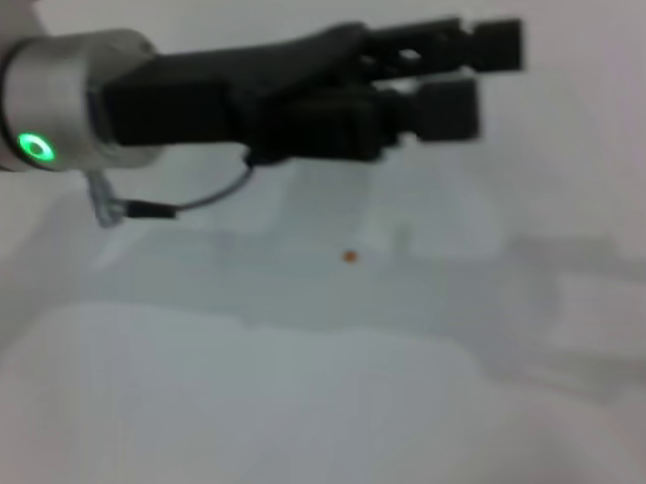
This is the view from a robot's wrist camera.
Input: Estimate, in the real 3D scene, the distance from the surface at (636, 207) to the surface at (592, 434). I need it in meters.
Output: Roughly 0.136 m in a straight line.
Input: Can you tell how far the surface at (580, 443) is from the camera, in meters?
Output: The camera is 0.345 m from the surface at (580, 443).
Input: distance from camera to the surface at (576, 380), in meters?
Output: It's about 0.364 m away.
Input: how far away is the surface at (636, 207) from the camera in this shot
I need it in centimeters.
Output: Depth: 41.8 cm.
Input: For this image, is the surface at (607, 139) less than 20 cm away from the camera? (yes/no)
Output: no
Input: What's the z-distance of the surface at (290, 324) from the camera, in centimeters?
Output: Estimated at 41.9 cm.
